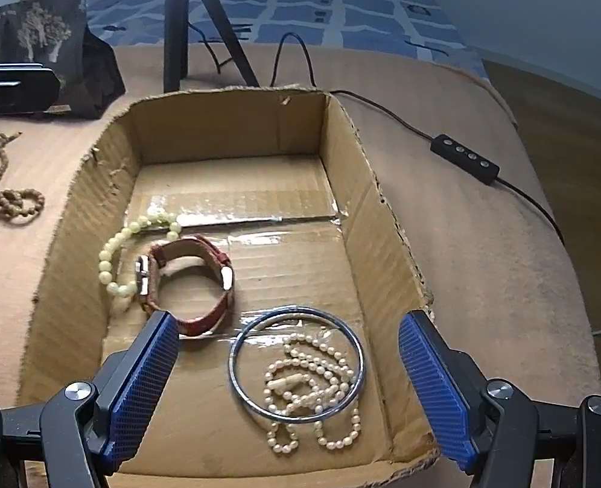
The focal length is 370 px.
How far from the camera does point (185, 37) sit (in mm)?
302

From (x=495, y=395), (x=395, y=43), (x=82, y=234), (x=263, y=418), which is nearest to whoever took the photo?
(x=495, y=395)

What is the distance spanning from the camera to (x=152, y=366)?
0.287 feet

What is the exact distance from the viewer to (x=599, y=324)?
0.573 metres

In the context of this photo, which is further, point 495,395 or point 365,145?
point 365,145

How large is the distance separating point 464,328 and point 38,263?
0.299 m

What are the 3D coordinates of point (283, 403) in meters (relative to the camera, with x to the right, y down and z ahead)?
(-0.008, 0.081, 0.175)

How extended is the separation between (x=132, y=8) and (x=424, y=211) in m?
0.837

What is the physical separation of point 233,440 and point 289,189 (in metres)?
0.180

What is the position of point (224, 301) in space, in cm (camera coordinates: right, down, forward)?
(-4.1, 3.2, 19.9)

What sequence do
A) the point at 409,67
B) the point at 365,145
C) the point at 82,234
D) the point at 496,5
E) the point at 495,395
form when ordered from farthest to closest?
1. the point at 496,5
2. the point at 409,67
3. the point at 365,145
4. the point at 82,234
5. the point at 495,395

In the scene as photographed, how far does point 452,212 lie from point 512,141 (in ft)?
0.573

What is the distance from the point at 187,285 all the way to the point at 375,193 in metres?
0.125

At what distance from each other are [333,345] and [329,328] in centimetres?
1.2

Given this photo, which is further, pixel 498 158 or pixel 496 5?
pixel 496 5

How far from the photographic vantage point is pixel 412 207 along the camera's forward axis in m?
0.279

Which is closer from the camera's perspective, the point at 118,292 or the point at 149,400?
the point at 149,400

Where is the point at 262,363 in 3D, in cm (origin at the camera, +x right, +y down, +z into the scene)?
(-2.0, 6.4, 19.1)

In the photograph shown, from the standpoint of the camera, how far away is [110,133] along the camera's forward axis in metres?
0.234

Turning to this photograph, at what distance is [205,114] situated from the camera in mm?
270

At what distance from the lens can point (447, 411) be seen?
0.076m

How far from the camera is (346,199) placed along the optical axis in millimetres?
245

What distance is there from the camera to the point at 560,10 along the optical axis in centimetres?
108.5
